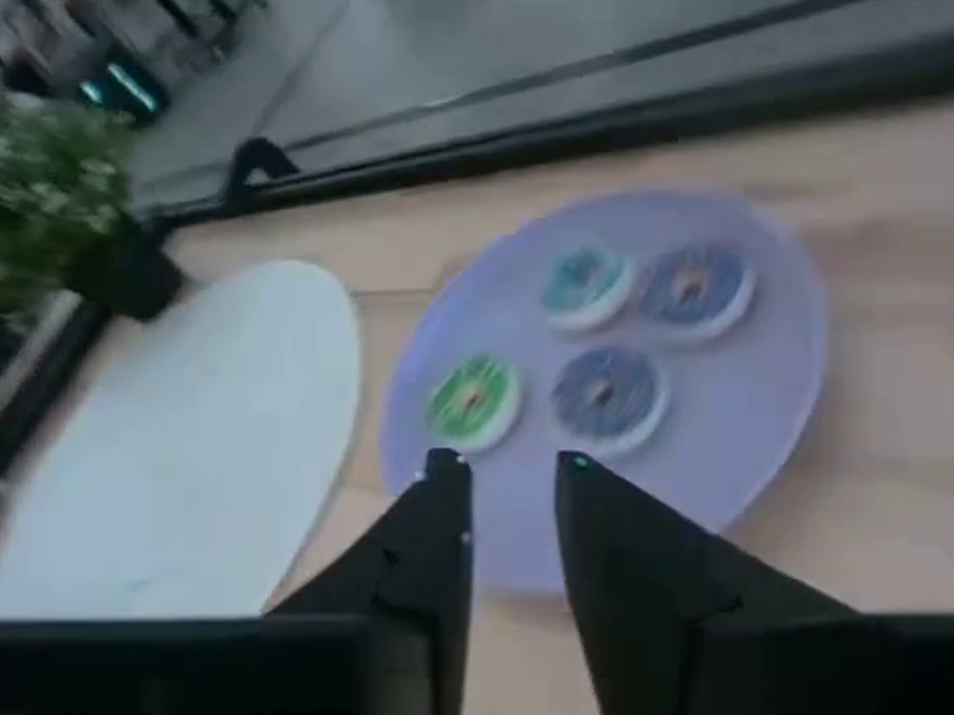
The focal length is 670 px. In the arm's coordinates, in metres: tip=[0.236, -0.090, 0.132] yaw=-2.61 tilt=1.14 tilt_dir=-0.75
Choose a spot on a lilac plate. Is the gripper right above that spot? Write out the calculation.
Lilac plate: at (755, 440)
Where the gripper would land: (739, 685)
Offset right in the picture ~ 0.029 m
Offset up in the picture ~ 0.072 m
Picture right, in the arm's axes = (cos(yaw), sin(yaw)) = (cos(-2.61), sin(-2.61)) = (-0.862, -0.507)
Picture up, in the arm's axes = (-sin(yaw), cos(yaw)) = (0.507, -0.862)
Move = offset right * picture right + offset up * picture up = 0.029 * (-0.862, -0.507) + 0.072 * (0.507, -0.862) = (0.012, -0.077) m
Goal = tip + move = (0.236, -0.090) + (0.012, -0.077) = (0.248, -0.167) m
Length of the move = sqrt(0.012**2 + (-0.077)**2) = 0.078 m
Lined up (within 0.02 m)? 0.078 >= 0.02, so no
